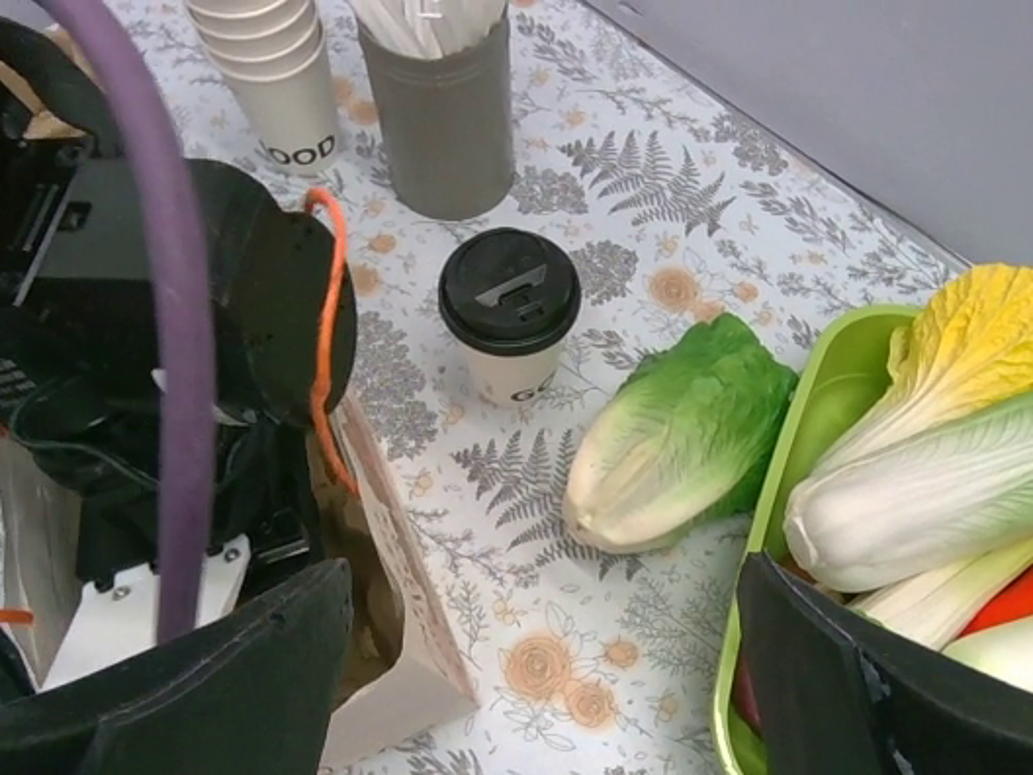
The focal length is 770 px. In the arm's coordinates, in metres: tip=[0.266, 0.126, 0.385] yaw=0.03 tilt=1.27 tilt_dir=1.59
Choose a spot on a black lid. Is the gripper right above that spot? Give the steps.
Black lid: at (509, 292)
Going straight down, the gripper lands at: (536, 733)
Error right in the image ~ -0.019 m
Error up in the image ~ 0.248 m
Image right, in the arm's axes = (cos(yaw), sin(yaw)) = (cos(0.03), sin(0.03)) = (1.000, 0.030)
Image up, in the arm's axes = (-sin(yaw), cos(yaw)) = (-0.030, 1.000)
Move = error right * image right + error up * image up = -0.019 * (1.000, 0.030) + 0.248 * (-0.030, 1.000) = (-0.026, 0.247) m
Target = tip + move = (0.266, 0.126) + (-0.026, 0.247) = (0.240, 0.373) m
Distance to move = sqrt((-0.026)**2 + 0.247**2) = 0.248 m
Lined up (within 0.02 m)? 0.248 >= 0.02, so no
